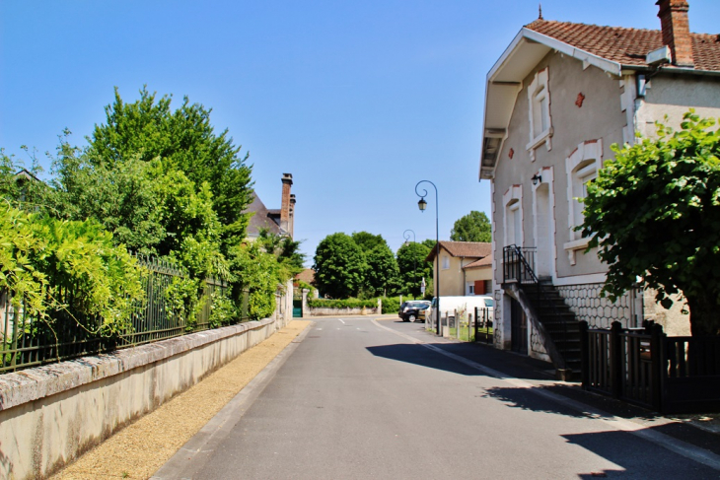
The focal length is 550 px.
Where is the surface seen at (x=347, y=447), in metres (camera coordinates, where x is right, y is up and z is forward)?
(-0.13, -2.23, 5.88)

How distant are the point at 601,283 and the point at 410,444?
7.80m

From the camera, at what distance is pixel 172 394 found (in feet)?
27.3

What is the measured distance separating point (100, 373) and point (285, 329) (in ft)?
80.9

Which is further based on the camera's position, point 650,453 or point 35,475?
point 650,453

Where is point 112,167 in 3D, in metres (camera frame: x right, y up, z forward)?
(-7.08, 2.09, 15.73)

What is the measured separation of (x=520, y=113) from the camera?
56.3 ft

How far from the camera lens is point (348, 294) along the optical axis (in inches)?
2702

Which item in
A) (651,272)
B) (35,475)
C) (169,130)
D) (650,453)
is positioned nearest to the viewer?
(35,475)

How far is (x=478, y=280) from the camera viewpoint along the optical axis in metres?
45.4

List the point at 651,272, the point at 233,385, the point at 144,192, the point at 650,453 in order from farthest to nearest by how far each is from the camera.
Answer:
the point at 144,192 > the point at 233,385 > the point at 651,272 > the point at 650,453

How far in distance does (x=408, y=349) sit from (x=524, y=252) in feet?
16.0

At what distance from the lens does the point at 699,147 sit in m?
7.20

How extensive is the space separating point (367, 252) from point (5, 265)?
226 feet

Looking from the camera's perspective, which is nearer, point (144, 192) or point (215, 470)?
point (215, 470)

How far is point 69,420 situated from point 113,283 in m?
1.49

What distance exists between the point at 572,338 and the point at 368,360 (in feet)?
17.1

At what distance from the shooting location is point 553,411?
796 cm

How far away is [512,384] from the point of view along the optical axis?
10.6 metres

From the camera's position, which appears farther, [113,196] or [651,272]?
[113,196]

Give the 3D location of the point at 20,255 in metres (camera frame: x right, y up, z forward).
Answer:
(-2.71, -0.13, 4.39)

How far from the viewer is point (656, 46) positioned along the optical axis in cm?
1250

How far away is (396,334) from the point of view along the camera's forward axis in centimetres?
2614
